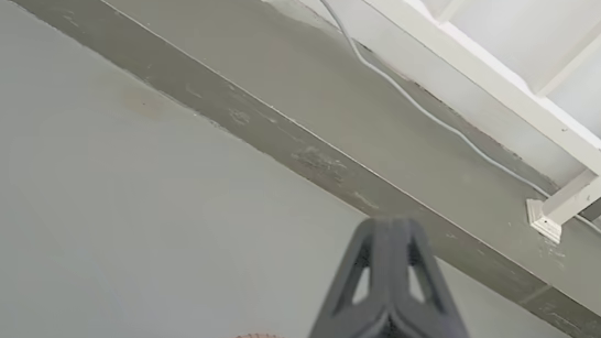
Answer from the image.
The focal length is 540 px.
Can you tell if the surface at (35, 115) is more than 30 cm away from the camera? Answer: yes
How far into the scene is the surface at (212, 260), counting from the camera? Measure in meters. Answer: about 0.61 m
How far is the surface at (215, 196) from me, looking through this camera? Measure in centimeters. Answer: about 68 cm
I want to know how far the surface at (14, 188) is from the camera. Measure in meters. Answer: about 0.56 m
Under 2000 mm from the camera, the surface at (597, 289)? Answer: yes
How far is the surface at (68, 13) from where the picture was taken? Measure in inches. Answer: about 28 in
